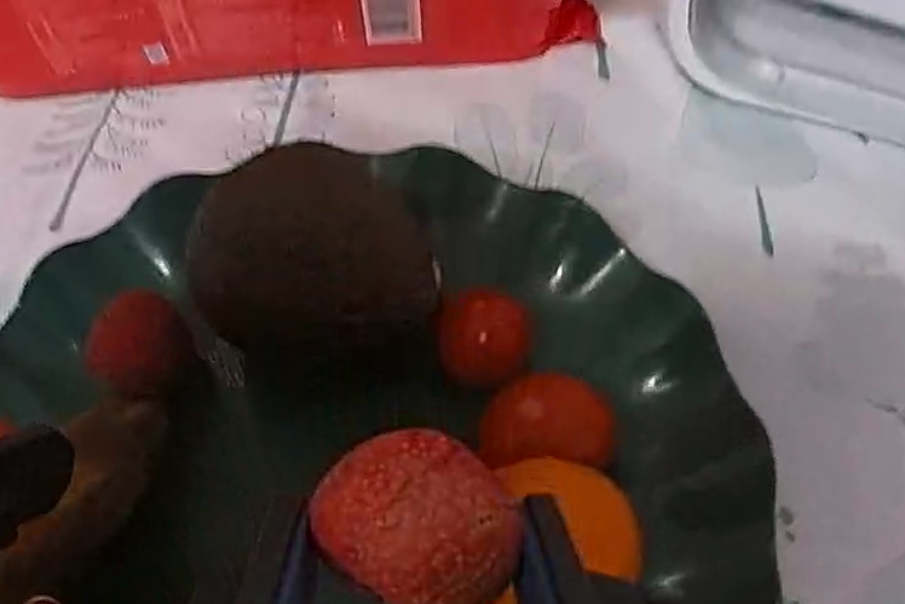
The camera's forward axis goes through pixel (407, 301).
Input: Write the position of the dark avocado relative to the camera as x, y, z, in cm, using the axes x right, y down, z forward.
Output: (-2.6, -1.9, 18.4)
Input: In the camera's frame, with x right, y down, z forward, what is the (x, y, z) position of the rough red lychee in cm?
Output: (0.1, 2.9, 10.0)
